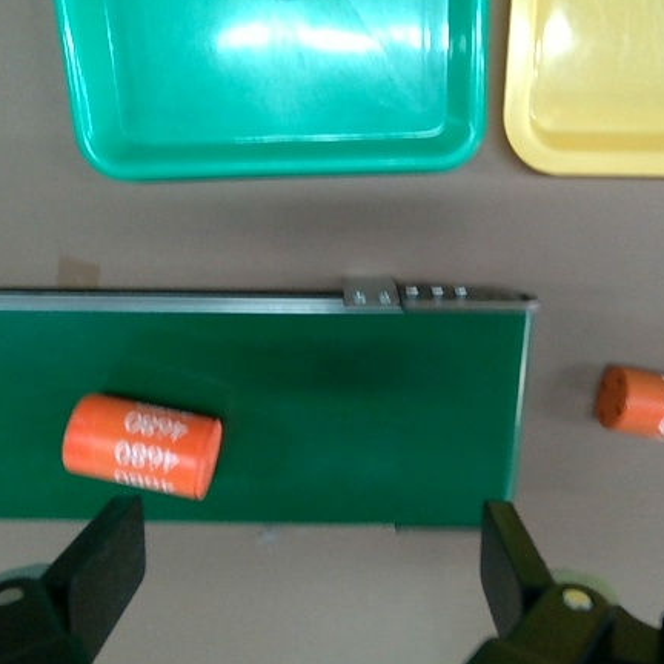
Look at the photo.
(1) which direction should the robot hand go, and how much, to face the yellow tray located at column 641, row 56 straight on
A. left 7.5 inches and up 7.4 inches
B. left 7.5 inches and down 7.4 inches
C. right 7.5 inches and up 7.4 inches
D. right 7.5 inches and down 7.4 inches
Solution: C
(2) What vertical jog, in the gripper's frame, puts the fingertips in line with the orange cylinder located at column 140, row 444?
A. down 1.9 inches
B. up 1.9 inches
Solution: A
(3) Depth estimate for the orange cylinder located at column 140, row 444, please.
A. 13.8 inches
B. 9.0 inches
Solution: A
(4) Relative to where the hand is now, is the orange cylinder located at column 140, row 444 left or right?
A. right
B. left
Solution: B
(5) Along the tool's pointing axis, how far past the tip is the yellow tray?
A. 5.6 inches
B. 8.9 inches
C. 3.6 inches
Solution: B
